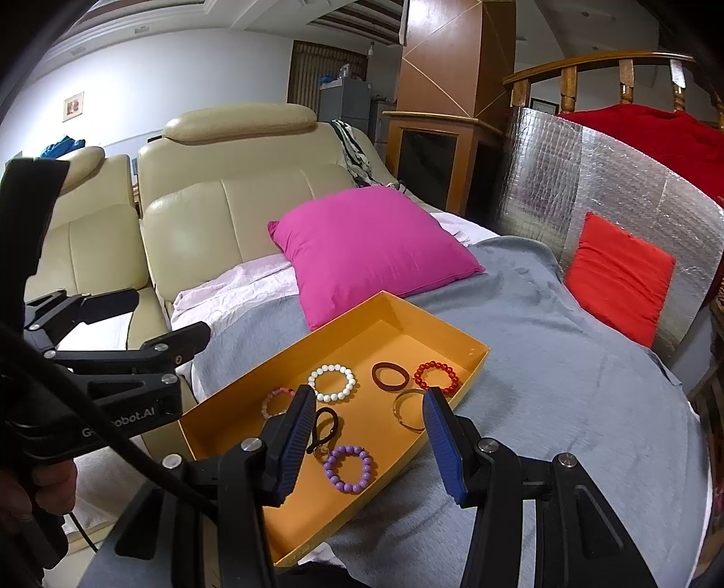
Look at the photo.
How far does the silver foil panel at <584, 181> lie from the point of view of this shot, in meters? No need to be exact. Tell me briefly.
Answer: Roughly 0.69 m.
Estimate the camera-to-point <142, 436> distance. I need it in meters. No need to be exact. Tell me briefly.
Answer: Roughly 0.29 m from the viewpoint.
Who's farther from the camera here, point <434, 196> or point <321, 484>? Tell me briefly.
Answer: Point <434, 196>, it's more distant.
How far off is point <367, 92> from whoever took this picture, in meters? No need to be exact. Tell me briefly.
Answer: Depth: 3.28 m.
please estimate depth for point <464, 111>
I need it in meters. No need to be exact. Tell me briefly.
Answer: Estimated at 0.75 m.
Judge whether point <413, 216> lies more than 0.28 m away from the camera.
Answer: yes
